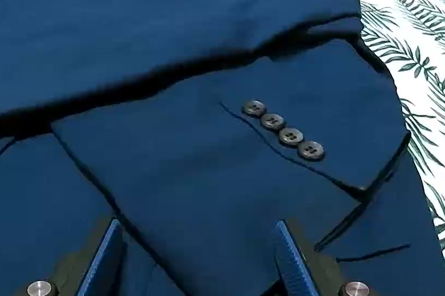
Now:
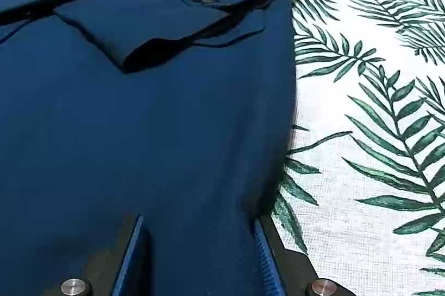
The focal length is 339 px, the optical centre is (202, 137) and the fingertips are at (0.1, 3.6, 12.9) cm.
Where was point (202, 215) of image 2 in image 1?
out of view
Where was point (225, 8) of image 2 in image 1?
[354, 192]
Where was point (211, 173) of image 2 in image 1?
out of view
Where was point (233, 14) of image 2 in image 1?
[363, 201]
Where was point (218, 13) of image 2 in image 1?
[341, 195]
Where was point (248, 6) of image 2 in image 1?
[377, 183]
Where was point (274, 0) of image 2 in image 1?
[400, 161]
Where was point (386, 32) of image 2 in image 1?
out of view
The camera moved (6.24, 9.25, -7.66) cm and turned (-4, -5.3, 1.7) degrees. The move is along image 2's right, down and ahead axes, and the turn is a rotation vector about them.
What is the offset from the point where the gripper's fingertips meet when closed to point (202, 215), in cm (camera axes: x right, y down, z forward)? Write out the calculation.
Match in image 1: out of view, so can't triangulate
Estimated depth ≈ 12.6 cm
Right of the camera = (x - centre x) * depth / focal length = (202 - 202) * 12.6 / 339 = 0.0 cm
Down from the camera = (y - centre y) * depth / focal length = (215 - 137) * 12.6 / 339 = 2.9 cm
From the fingertips = (right, down, depth) - fingertips = (0.0, 2.9, 12.6) - (0.1, 3.6, 12.9) = (-0.1, -0.7, -0.3) cm
Would closing now pinch that exact spot? yes
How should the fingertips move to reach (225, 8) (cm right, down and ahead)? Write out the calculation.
Match in image 1: (354, 192)
Lens distortion: large, but it mostly cancels out here
Corrected for the turn = (354, 192) rotated by (4, 5.3, -1.7) degrees = (393, 165)
Disparity in x = 393 - 225 = 168 px
Pixels from centre = 393 - 202 = 191 px
Depth = (focal length * move right - pixels from centre * move ahead) / disparity = (339 * 6.24 - 191 * (-7.66)) / 168 = (2115.36 - (-1463.06)) / 168 = 3578.42 / 168 = 21.3 cm
Right of the camera ≈ 1.5 cm
Down from the camera ≈ -8.5 cm
From the fingertips = (right, down, depth) - fingertips = (1.5, -8.5, 21.3) - (0.1, 3.6, 12.9) = (1.4, -12.1, 8.4) cm
Would closing now pinch that exact spot? no
